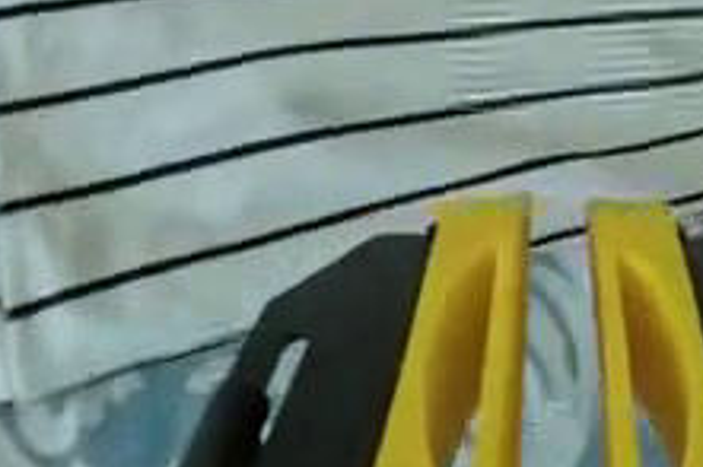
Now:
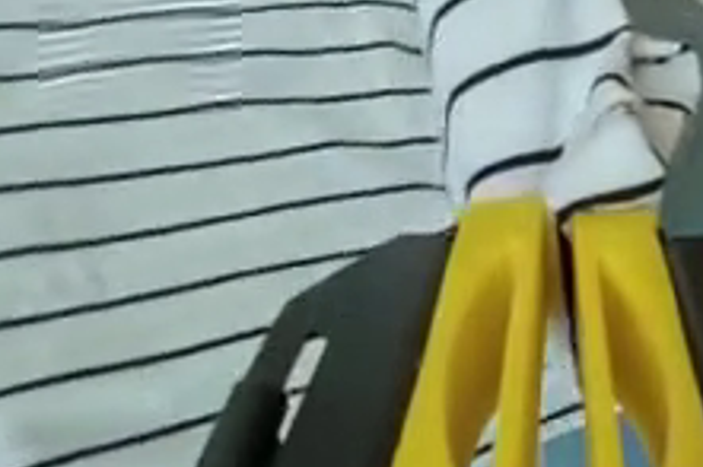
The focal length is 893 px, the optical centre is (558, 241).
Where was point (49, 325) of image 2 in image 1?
out of view
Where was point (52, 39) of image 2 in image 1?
out of view
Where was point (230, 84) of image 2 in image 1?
out of view
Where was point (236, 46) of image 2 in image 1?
out of view
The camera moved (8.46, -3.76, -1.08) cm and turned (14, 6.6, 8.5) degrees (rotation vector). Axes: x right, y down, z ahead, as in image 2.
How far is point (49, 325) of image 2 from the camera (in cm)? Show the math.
In image 1: out of view, so can't triangulate
Depth by eye ≈ 36.9 cm
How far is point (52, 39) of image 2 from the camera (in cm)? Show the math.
In image 1: out of view, so can't triangulate
Depth by eye ≈ 43.4 cm
